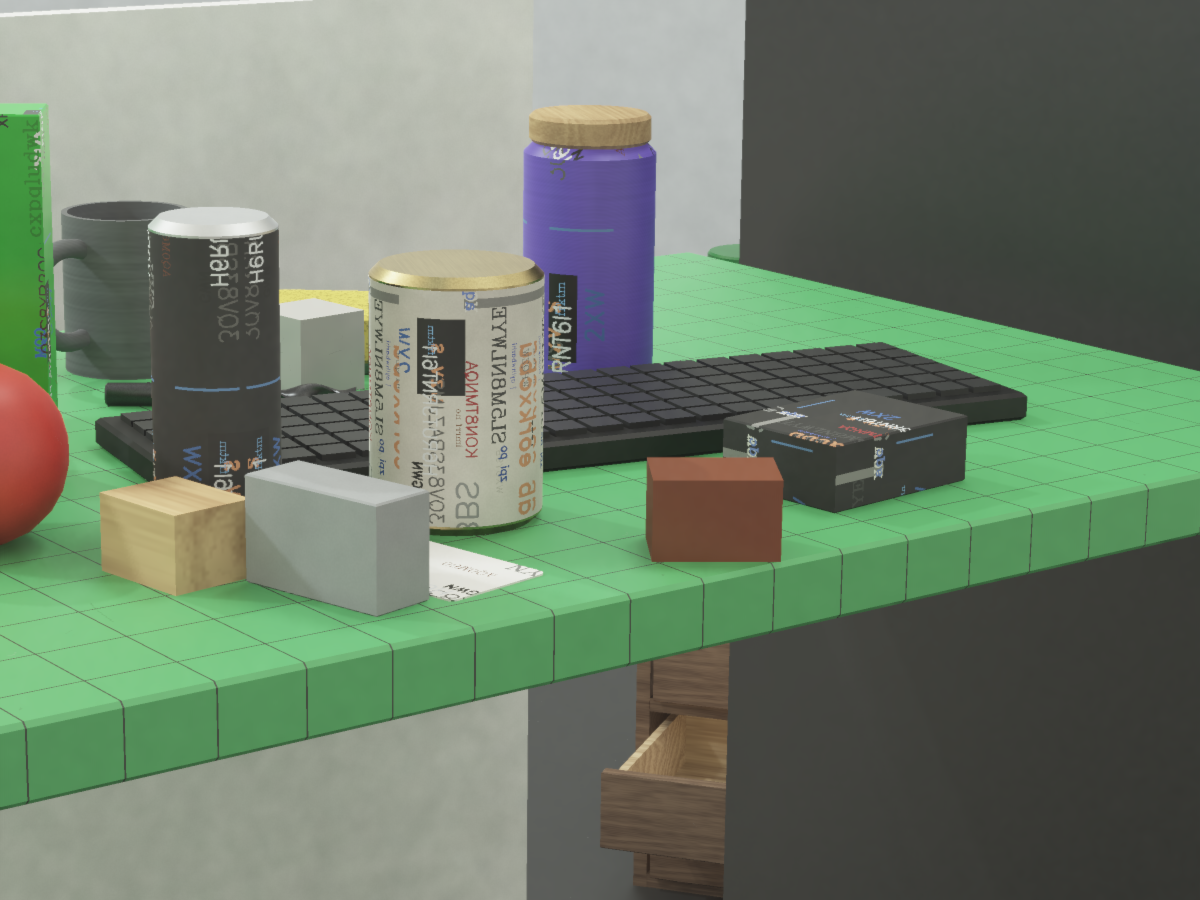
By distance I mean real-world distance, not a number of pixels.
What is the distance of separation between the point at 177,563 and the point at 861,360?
0.477 m

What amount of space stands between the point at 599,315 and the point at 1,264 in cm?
34.1

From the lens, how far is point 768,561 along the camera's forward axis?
1195mm

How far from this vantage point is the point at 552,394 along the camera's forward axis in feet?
4.628

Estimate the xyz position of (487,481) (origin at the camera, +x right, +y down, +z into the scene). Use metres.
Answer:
(-0.047, 0.013, 1.219)

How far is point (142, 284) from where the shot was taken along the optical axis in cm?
149.6

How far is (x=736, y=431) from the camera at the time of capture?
1.304 m

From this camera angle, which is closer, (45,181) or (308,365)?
(45,181)

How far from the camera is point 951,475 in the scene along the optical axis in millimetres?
1320

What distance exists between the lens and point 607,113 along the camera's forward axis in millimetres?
1490

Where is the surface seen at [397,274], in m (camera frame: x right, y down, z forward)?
(-0.084, -0.072, 1.208)

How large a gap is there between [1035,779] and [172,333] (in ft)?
2.557

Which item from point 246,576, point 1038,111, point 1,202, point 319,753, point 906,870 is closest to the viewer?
point 246,576

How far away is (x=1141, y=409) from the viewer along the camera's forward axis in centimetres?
147.2

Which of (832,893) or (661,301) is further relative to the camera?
(832,893)

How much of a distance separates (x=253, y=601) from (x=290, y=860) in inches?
36.45

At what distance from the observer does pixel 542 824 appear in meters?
2.951
